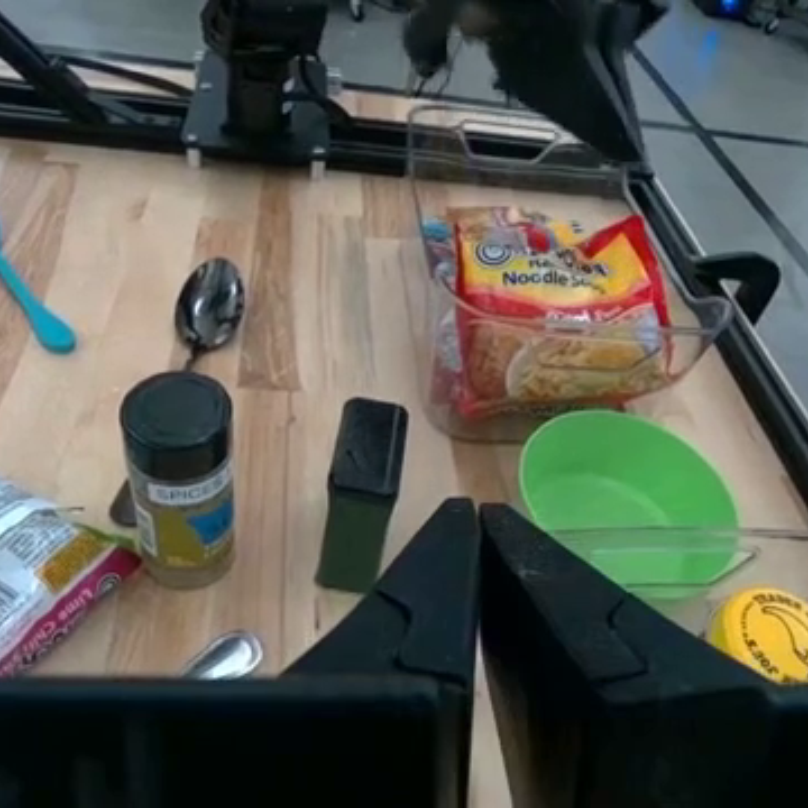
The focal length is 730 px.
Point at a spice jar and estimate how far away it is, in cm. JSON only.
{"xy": [178, 402], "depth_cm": 29.5}
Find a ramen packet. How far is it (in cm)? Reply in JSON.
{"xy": [562, 317], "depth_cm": 41.4}
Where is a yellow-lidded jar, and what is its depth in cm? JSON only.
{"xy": [773, 631], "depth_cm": 25.5}
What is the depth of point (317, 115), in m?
0.670
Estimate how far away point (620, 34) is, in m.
0.370
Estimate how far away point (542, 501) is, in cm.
41.5
